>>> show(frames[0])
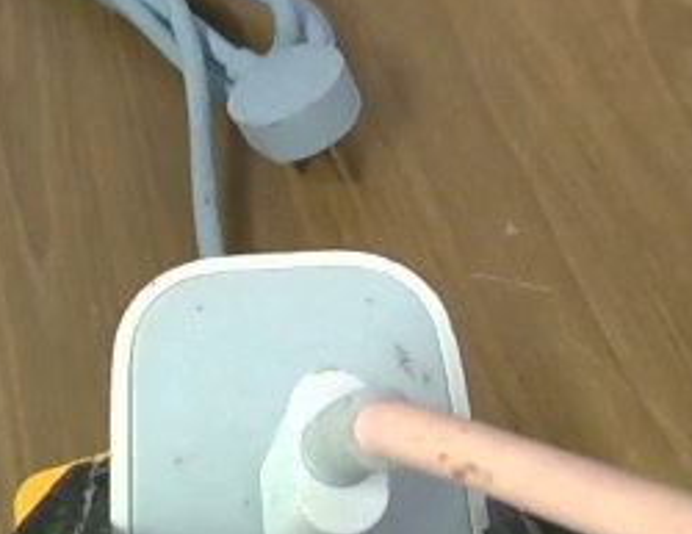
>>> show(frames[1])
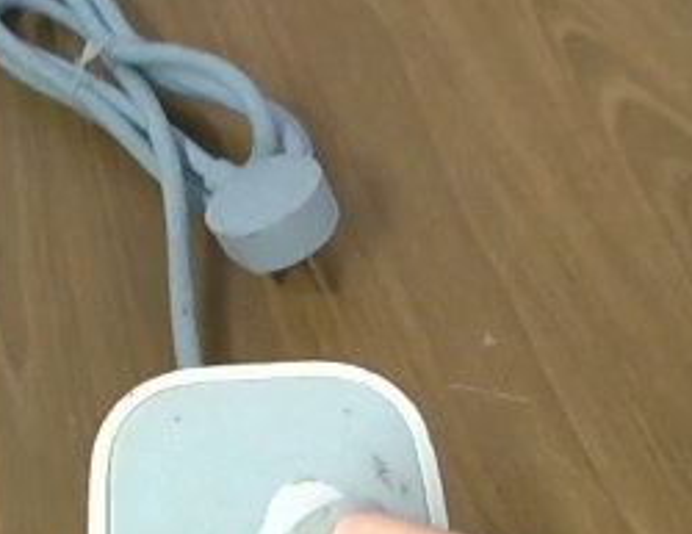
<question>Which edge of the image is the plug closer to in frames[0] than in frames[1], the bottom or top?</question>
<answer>top</answer>
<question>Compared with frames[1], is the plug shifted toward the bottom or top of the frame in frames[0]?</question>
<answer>top</answer>
